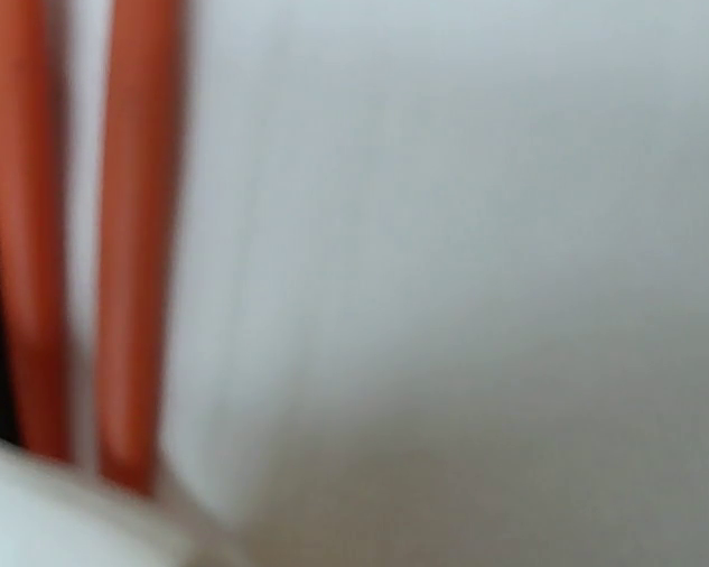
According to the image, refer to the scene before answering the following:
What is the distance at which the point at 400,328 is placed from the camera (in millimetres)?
75

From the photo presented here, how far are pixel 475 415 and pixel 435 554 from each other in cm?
1.7

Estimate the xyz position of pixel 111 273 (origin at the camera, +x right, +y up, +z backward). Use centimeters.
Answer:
(-2.7, 0.1, -8.2)

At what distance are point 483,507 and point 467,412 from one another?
0.011m

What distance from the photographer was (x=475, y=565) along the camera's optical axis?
77 millimetres

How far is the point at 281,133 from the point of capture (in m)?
0.076

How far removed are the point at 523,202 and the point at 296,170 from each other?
0.077ft

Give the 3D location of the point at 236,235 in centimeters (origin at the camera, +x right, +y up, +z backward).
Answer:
(-1.3, 0.5, -8.0)

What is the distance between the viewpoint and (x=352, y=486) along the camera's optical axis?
8.1cm

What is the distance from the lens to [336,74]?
7.2 centimetres

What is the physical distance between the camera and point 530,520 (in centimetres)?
7.3

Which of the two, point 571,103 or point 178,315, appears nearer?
point 571,103

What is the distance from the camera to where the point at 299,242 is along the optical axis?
77 mm

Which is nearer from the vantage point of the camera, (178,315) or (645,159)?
(645,159)

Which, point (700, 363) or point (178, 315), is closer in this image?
point (700, 363)

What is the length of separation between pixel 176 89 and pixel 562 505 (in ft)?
0.199

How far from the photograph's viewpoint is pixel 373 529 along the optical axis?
0.081 m

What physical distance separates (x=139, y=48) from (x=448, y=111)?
33 mm

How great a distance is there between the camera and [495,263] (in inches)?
2.75

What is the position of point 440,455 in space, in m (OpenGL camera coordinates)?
(0.009, -0.018, -0.076)
